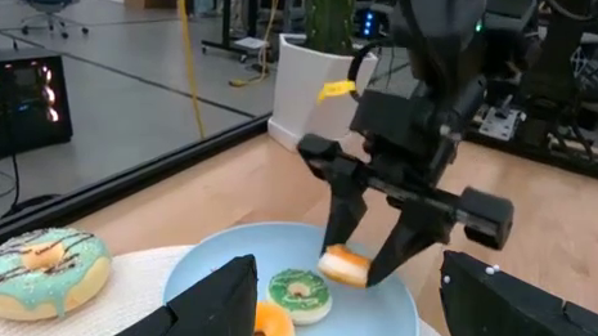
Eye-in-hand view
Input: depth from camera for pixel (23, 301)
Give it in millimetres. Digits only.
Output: 273
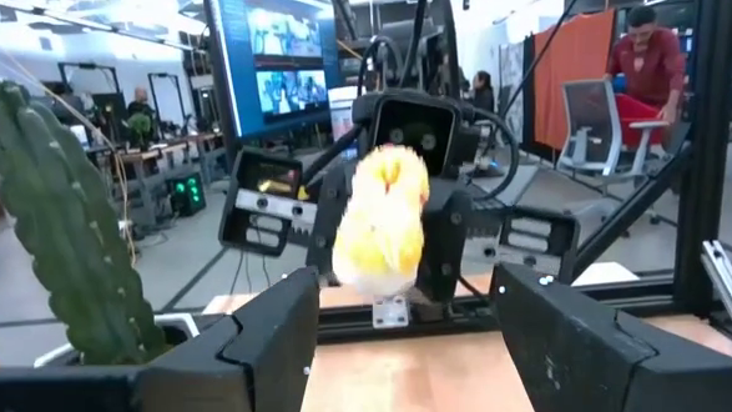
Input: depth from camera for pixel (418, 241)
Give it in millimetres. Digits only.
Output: 120
